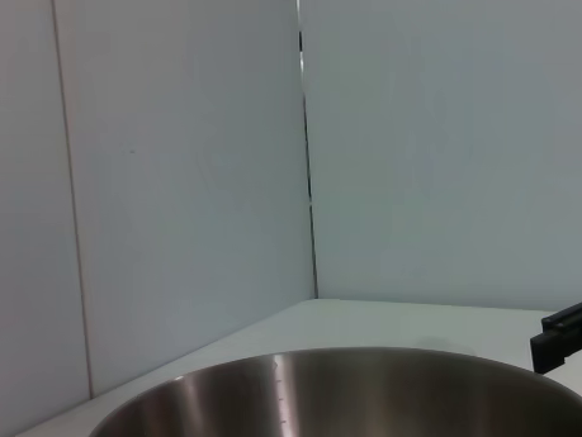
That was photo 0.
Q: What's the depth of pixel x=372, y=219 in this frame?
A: Pixel x=372, y=219 appears at a camera distance of 95.8 centimetres.
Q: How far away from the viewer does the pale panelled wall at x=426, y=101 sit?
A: The distance from the camera to the pale panelled wall at x=426, y=101 comes out to 90.2 centimetres.
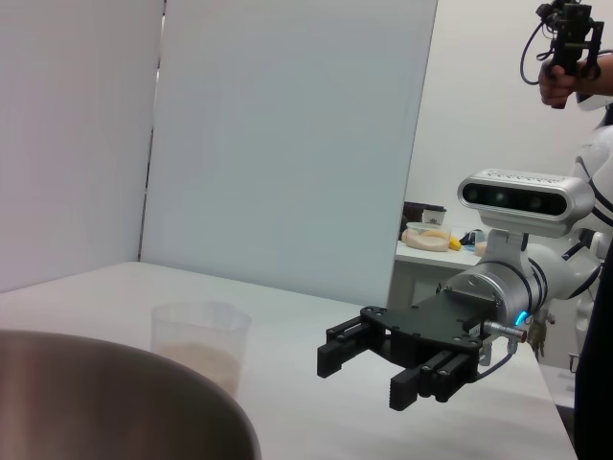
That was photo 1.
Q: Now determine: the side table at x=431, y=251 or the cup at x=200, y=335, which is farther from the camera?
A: Comparing the side table at x=431, y=251 with the cup at x=200, y=335, the object at greater depth is the side table.
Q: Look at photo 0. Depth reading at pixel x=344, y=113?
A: From the lens, pixel x=344, y=113 is about 95.9 centimetres away.
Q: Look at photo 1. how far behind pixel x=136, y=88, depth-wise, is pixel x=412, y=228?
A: Measured from the camera, pixel x=412, y=228 sits behind pixel x=136, y=88 by 109.2 centimetres.
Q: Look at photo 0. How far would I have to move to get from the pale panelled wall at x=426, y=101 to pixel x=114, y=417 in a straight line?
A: In the real scene, the pale panelled wall at x=426, y=101 and pixel x=114, y=417 are separated by 63.6 centimetres, point to point.
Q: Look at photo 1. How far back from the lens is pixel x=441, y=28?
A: Measured from the camera, pixel x=441, y=28 is 258.9 centimetres away.
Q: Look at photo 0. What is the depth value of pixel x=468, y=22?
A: The scene depth at pixel x=468, y=22 is 86.4 centimetres.
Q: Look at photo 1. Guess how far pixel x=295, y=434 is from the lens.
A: Pixel x=295, y=434 sits 42.5 centimetres from the camera.
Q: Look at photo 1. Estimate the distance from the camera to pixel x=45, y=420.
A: The z-distance from the camera to pixel x=45, y=420 is 33.9 centimetres.
